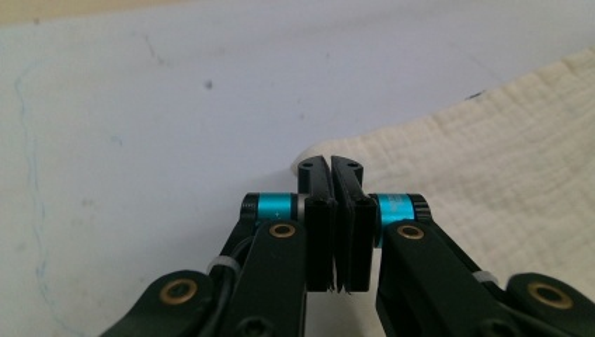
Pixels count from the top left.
(1) Check if the cloth located at (504, 169) is closer to camera than point (132, 163). Yes or no?
Solution: no
(2) For this image, determine the depth of point (378, 72). Measure in mm. Just the number.
Solution: 209
(3) Report the depth value at point (129, 142). Measure in mm. Just the number.
Solution: 152
(4) Range to point (279, 294)? Measure in mm. Just the number.
Solution: 54
(5) How far are point (279, 294) and the cloth located at (504, 169) from each other? Measure in mm. Just the number.
Solution: 167
(6) Quick one: depth of point (149, 17)? Measure in mm. Just the number.
Solution: 213
(7) Can you tell me which is farther away, point (378, 216) or point (578, 32)?
Solution: point (578, 32)
